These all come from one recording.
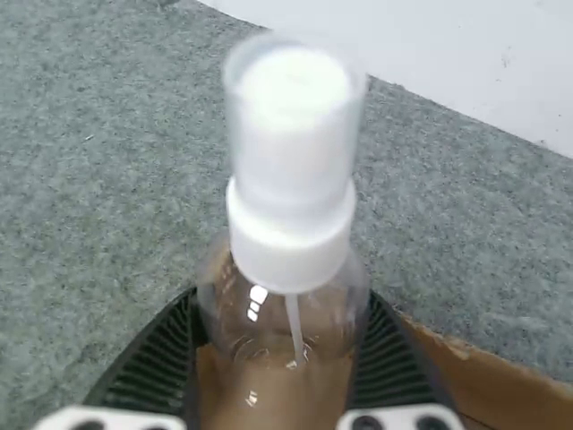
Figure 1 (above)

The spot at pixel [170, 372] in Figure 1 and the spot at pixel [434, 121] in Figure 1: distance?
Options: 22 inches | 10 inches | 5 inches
10 inches
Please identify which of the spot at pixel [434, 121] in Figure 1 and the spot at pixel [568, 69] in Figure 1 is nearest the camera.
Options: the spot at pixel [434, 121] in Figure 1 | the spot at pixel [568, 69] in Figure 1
the spot at pixel [568, 69] in Figure 1
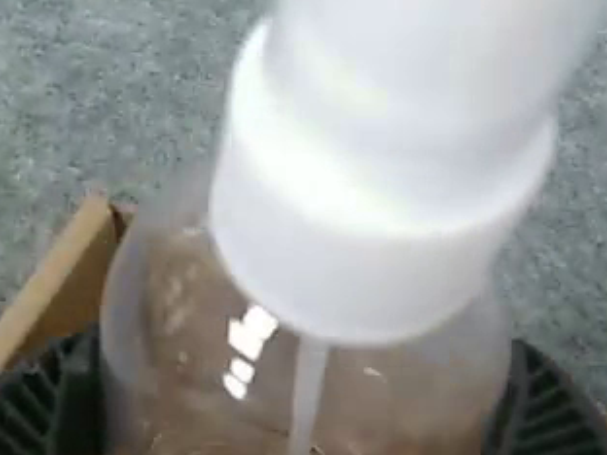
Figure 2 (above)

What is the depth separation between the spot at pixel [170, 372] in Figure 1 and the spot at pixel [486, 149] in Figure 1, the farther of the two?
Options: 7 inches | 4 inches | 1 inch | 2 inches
7 inches
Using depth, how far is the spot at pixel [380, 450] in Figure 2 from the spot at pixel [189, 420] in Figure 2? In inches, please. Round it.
1 inch
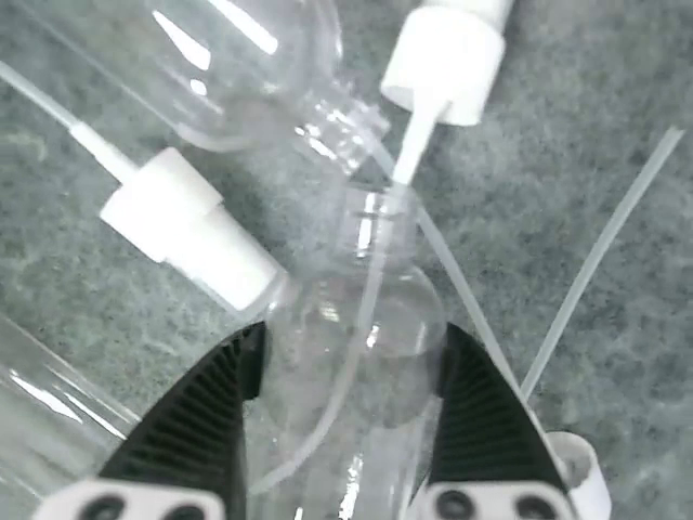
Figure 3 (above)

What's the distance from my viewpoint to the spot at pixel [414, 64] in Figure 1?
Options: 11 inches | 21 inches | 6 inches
11 inches
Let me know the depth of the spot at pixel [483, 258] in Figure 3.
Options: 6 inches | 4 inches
6 inches
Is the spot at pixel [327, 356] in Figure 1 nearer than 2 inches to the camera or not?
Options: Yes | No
No
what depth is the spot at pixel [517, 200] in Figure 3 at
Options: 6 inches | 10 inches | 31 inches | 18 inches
6 inches
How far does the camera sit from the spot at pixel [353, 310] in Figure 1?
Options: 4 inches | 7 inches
4 inches
